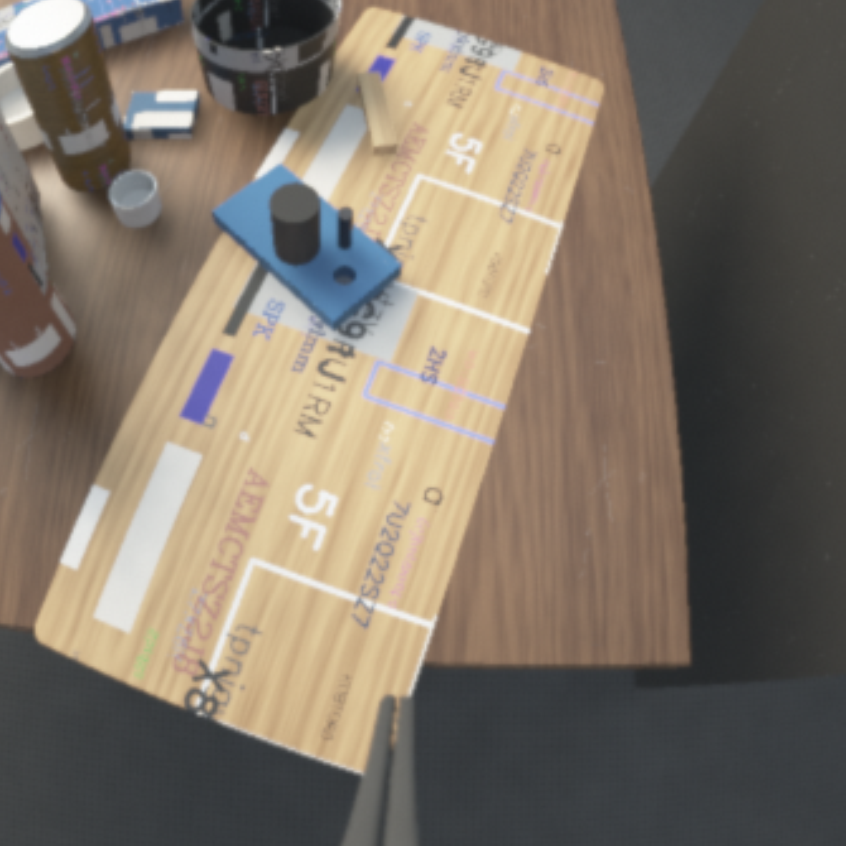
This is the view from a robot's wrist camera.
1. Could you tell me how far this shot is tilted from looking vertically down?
22°.
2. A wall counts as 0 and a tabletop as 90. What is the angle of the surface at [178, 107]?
89°.
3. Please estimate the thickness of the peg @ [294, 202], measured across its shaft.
2.9 centimetres.
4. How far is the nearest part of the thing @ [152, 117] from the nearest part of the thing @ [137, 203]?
4.7 centimetres.
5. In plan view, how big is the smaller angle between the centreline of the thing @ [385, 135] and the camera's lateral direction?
78°.
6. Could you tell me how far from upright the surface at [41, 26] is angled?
90°.
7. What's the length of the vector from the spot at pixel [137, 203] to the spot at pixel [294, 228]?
13.2 centimetres.
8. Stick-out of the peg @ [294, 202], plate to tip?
4.5 centimetres.
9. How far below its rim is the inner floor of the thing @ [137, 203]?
1.8 centimetres.
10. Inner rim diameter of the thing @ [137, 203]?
2.8 centimetres.
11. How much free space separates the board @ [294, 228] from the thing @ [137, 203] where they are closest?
3.8 centimetres.
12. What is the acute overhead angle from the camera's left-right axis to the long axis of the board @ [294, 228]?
43°.
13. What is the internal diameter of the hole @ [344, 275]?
1.4 centimetres.
